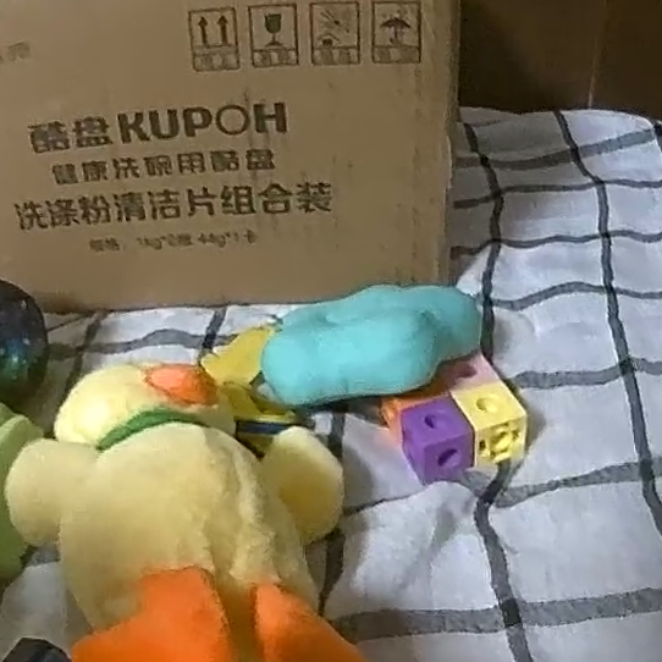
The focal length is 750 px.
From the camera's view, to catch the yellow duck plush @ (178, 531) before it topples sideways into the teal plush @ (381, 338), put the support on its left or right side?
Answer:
right
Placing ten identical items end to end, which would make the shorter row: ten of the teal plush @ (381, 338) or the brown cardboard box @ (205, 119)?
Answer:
the teal plush
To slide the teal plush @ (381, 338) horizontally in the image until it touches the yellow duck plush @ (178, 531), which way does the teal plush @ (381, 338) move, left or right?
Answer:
left
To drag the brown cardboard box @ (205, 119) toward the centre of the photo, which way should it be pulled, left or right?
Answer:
right
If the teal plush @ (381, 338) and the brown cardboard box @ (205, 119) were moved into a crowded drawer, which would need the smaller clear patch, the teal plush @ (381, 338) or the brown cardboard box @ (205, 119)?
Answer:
the teal plush
